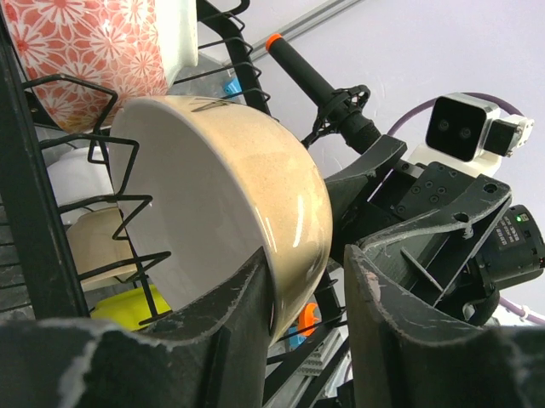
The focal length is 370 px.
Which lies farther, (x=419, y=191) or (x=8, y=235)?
(x=8, y=235)

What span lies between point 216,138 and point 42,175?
5.9 centimetres

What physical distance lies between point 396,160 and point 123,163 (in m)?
0.17

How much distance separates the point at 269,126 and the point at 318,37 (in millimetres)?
829

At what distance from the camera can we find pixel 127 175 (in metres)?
0.19

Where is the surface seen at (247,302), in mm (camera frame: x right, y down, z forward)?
(-6, 24, 90)

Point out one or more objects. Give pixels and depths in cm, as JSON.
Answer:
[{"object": "beige bowl", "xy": [226, 195], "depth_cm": 18.5}]

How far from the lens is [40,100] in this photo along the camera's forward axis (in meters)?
0.15

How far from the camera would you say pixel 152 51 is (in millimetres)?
156

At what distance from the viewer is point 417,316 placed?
0.07 m

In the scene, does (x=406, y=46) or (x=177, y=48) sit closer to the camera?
(x=177, y=48)

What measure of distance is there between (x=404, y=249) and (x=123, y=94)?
0.487 ft

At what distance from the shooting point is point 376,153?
0.846 feet

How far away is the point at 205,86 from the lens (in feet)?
2.60

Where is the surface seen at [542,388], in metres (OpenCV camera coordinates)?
(0.022, 0.015, 0.028)

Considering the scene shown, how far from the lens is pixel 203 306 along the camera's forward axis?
87 millimetres

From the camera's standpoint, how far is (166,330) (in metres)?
0.07

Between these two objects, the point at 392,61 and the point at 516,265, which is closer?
the point at 516,265
